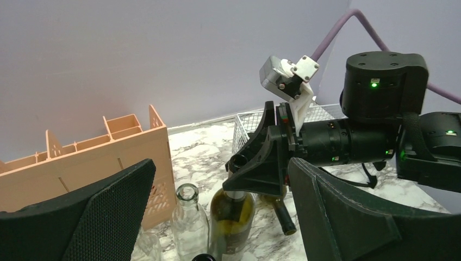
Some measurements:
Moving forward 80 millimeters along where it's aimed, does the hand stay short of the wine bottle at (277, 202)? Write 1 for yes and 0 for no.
1
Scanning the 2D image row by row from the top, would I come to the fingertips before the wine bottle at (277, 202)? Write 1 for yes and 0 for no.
1.
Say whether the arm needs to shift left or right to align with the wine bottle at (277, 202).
Relative to the end effector, the wine bottle at (277, 202) falls on the right.
